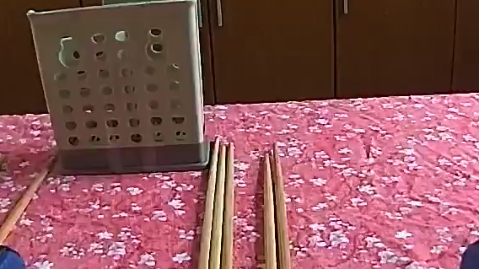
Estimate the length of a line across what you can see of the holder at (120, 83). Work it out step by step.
Real span ≈ 13.1 cm
Edge pixels: (42, 85), (202, 76)
Span in the image = √((202 - 42)² + (85 - 76)²) = 160 px
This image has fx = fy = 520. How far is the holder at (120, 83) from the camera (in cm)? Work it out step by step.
Distance = focal length × real span / span in the image = 520 × 13.1 / 160 = 42.6 cm
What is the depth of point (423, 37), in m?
1.617
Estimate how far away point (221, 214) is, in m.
0.358
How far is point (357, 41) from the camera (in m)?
1.602
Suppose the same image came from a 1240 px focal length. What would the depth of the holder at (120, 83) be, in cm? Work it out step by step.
Distance = focal length × real span / span in the image = 1240 × 13.1 / 160 = 101.5 cm
